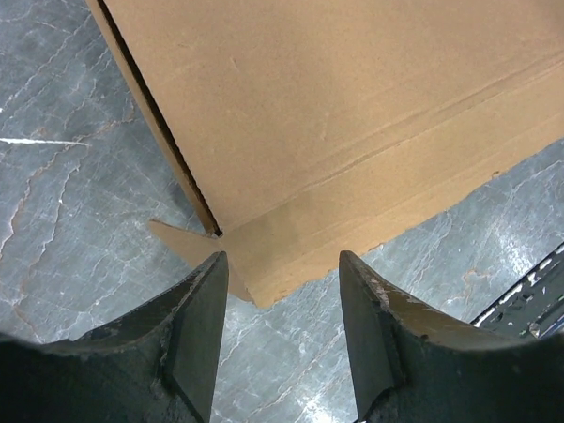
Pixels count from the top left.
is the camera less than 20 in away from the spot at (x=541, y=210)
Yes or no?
yes
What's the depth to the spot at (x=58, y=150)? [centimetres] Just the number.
22.0
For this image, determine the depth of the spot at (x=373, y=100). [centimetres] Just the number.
16.5
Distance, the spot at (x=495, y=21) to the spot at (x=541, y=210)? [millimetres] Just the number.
201
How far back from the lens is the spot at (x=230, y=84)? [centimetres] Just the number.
15.1
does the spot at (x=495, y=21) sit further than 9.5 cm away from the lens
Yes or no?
yes
